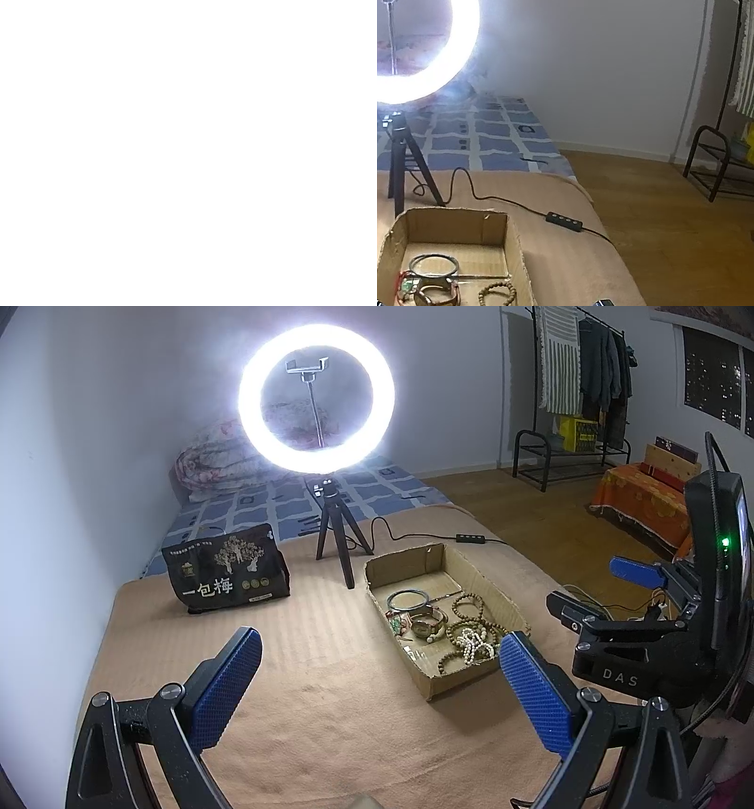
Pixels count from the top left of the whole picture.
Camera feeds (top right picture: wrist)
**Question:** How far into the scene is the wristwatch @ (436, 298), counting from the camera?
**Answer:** About 336 mm from the camera.

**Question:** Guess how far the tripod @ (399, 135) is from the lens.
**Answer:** 457 mm from the camera.

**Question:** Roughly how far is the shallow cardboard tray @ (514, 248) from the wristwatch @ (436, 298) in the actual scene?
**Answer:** Roughly 127 mm in a straight line.

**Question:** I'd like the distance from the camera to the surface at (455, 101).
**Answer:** 1221 mm from the camera.

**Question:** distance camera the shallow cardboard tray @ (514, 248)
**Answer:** About 409 mm from the camera.

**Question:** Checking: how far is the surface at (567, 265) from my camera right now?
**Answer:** Close to 467 mm.

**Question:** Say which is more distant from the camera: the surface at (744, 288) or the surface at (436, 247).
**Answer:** The more distant is the surface at (744, 288).

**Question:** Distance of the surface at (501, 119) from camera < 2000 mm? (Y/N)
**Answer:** Y

